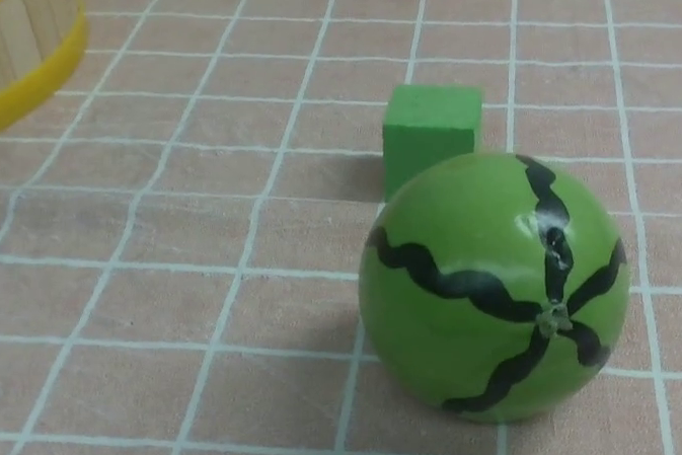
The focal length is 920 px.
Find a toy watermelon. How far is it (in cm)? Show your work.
Location: (494, 258)
Opposite edges: (370, 235), (618, 337)
Apparent span = sqrt((618 - 370)^2 + (337 - 235)^2) = 268 px
Physical span ≈ 7.4 cm
Distance from the camera = focal length * physical span / apparent span = 920 * 7.4 / 268 = 25.4 cm
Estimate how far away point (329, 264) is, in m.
0.346
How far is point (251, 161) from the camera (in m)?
0.397
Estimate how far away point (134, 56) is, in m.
0.470
